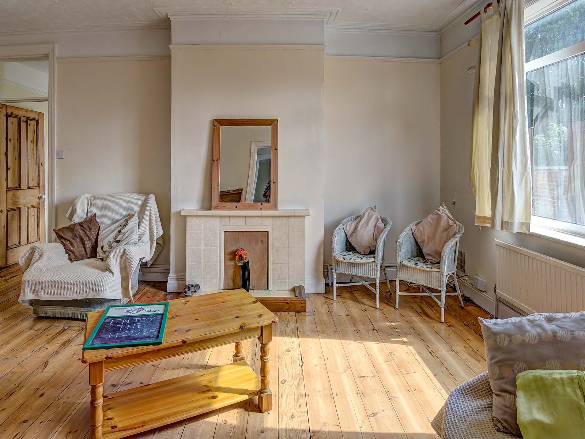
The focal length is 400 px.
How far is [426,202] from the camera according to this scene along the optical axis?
4446mm

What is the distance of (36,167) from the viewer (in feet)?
17.8

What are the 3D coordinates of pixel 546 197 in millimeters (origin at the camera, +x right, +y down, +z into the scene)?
(1851, -159, 2943)

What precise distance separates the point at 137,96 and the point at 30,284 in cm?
219

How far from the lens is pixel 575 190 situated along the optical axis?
2656mm

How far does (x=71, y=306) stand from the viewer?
10.9 feet

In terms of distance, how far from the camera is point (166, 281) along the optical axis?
4.46 meters

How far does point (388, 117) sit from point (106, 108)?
3.04 meters

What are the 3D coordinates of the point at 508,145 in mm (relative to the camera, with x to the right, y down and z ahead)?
(1503, -516, 2813)

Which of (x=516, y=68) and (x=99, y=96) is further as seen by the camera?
(x=99, y=96)

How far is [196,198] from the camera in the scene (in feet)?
13.2

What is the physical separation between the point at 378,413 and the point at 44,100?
461cm

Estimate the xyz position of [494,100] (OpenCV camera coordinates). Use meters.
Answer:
(1.47, -0.87, 2.95)

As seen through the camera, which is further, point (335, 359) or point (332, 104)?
point (332, 104)

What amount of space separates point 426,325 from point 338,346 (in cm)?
84

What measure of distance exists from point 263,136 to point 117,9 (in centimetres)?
179

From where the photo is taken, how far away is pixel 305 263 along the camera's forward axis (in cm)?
405

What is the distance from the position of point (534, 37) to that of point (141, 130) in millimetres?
3711

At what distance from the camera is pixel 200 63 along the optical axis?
3.95 metres

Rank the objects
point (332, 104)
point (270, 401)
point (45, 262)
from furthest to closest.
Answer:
1. point (332, 104)
2. point (45, 262)
3. point (270, 401)

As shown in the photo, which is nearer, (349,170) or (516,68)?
(516,68)

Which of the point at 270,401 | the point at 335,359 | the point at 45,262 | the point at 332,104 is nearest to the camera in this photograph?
the point at 270,401

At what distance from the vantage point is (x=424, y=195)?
4.44 metres
